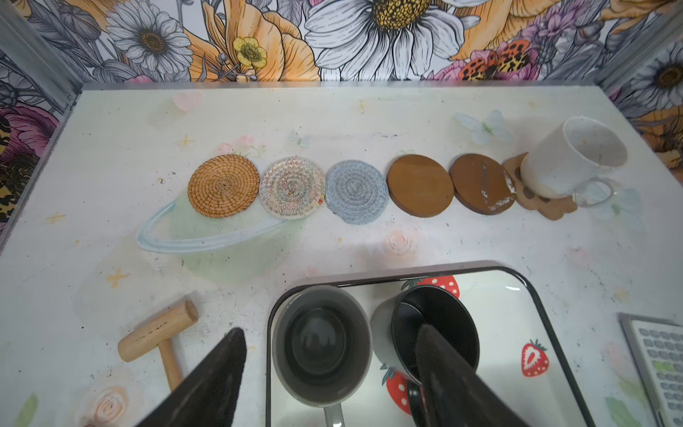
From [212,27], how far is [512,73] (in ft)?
2.167

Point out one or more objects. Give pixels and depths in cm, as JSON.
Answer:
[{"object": "small wooden mallet", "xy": [158, 333], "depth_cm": 26.5}, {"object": "grey cup", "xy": [321, 343], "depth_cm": 28.3}]

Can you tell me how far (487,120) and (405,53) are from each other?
21.3cm

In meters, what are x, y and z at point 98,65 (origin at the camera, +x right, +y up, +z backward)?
(-0.450, 0.252, -0.459)

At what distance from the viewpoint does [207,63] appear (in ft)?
1.572

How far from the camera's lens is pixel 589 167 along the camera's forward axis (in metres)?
0.324

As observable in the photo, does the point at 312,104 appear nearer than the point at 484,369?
No

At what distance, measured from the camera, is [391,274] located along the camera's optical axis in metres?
0.336

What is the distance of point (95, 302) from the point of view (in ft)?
0.973

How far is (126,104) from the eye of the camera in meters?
0.440

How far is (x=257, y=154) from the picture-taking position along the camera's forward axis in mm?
411

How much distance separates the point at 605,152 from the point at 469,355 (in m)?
0.378

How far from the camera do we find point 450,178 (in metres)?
0.405

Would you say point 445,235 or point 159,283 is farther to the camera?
point 445,235

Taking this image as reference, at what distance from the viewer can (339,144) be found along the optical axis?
17.11 inches

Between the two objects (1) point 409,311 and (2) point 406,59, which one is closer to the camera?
(1) point 409,311

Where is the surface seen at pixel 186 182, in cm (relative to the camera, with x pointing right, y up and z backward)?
(-23.1, 3.5, -37.9)
